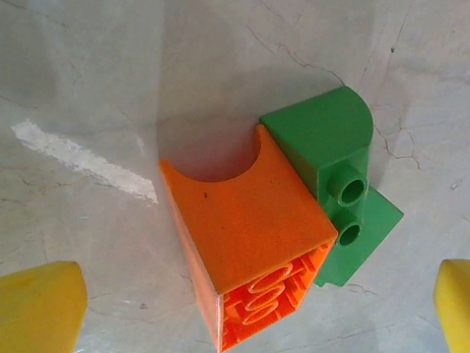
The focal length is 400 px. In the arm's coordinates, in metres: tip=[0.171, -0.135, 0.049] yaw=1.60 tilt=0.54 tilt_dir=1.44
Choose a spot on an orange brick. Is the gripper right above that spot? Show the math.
Orange brick: at (252, 241)
Going straight down, the gripper lands at: (253, 273)
Gap right in the image: about 0.000 m
Gap up in the image: about 0.010 m
Image right, in the arm's axes = (cos(yaw), sin(yaw)) = (cos(1.60), sin(1.60)) = (-0.029, 1.000)
Image up, in the arm's axes = (-sin(yaw), cos(yaw)) = (-1.000, -0.029)
Move = gap right * image right + gap up * image up = 0.000 * (-0.029, 1.000) + 0.010 * (-1.000, -0.029) = (-0.010, 0.000) m
Target = tip + move = (0.171, -0.135) + (-0.010, 0.000) = (0.161, -0.135) m
Length of the move = sqrt((-0.010)^2 + 0.000^2) = 0.010 m
Lined up (within 0.02 m)? 0.010 < 0.02, so yes
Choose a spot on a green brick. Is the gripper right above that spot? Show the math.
Green brick: at (338, 160)
Going straight down, the gripper lands at: (253, 273)
Gap right in the image: about 0.026 m
Gap up in the image: about 0.022 m
Image right, in the arm's axes = (cos(yaw), sin(yaw)) = (cos(1.60), sin(1.60)) = (-0.029, 1.000)
Image up, in the arm's axes = (-sin(yaw), cos(yaw)) = (-1.000, -0.029)
Move = gap right * image right + gap up * image up = 0.026 * (-0.029, 1.000) + 0.022 * (-1.000, -0.029) = (-0.023, 0.025) m
Target = tip + move = (0.171, -0.135) + (-0.023, 0.025) = (0.148, -0.110) m
Length of the move = sqrt((-0.023)^2 + 0.025^2) = 0.034 m
Lined up (within 0.02 m)? 0.034 >= 0.02, so no
